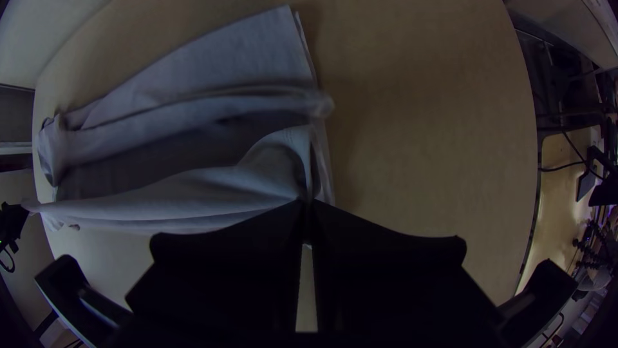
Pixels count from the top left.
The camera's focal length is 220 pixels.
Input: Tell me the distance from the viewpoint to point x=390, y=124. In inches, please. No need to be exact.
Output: 8
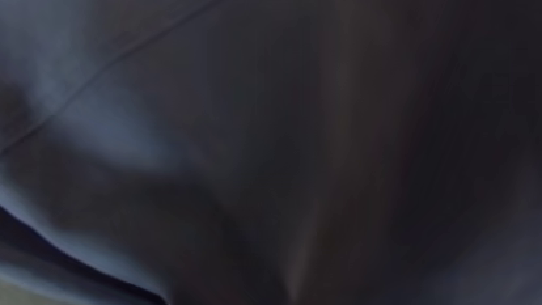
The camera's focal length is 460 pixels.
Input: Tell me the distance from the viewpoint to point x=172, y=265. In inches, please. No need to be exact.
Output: 4
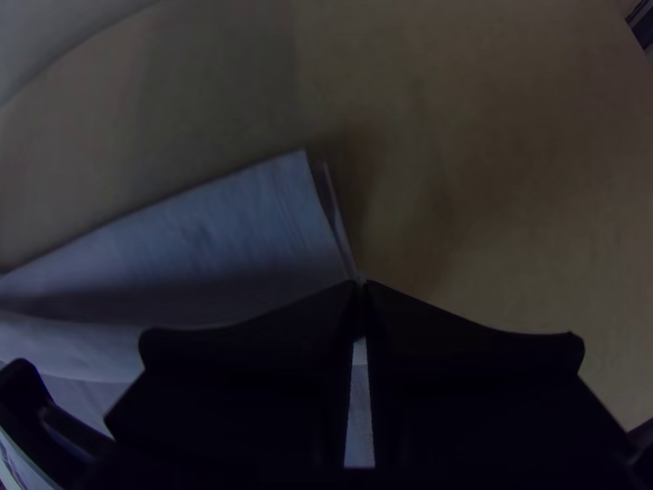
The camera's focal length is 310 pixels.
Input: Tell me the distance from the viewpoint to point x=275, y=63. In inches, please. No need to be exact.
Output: 6
